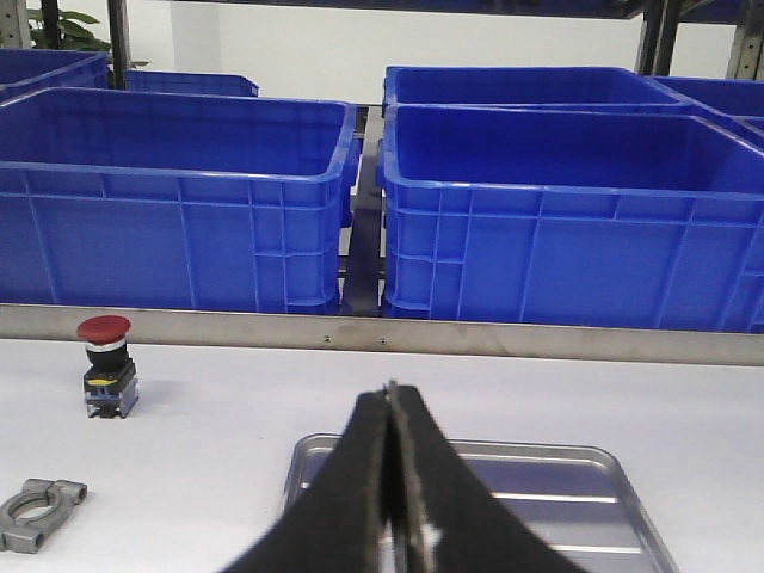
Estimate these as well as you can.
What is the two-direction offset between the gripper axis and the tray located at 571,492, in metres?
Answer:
right 0.130 and down 0.213
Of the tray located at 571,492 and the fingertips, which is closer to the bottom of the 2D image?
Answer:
the tray located at 571,492
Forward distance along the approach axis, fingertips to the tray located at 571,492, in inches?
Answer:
9.0
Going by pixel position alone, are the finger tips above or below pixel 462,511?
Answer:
above
